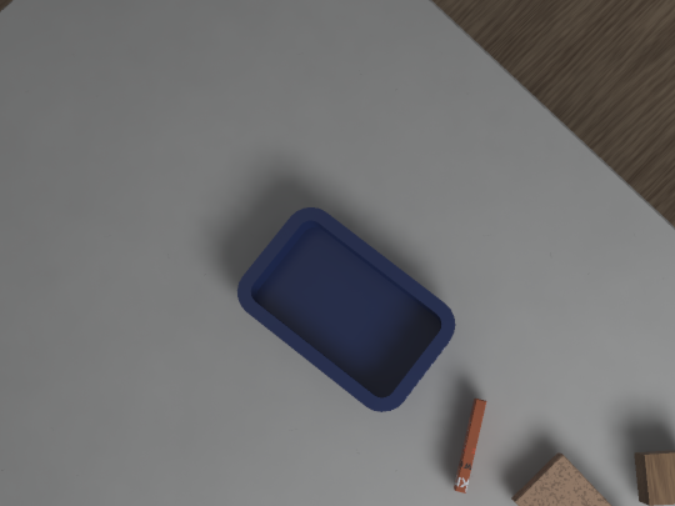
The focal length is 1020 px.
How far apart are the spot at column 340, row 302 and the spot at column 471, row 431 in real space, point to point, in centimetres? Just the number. 12.1
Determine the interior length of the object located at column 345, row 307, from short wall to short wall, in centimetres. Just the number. 11.4
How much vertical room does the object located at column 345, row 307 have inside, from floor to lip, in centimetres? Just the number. 2.5
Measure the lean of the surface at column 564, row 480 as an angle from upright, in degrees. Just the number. 90
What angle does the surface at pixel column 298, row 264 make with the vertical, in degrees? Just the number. 90
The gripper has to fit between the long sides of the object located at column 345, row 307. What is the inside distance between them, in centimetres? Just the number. 6.5
